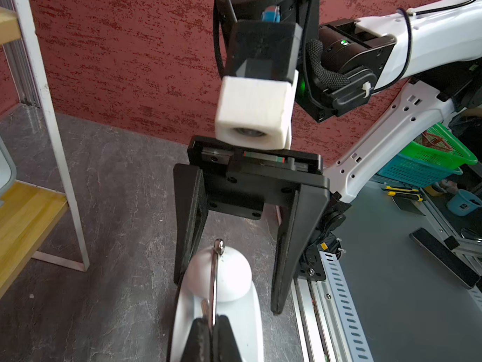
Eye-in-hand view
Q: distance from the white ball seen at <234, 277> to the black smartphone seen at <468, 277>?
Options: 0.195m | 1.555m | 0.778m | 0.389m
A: 0.778m
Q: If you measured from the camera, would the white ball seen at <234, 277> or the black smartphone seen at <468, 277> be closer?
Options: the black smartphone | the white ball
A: the white ball
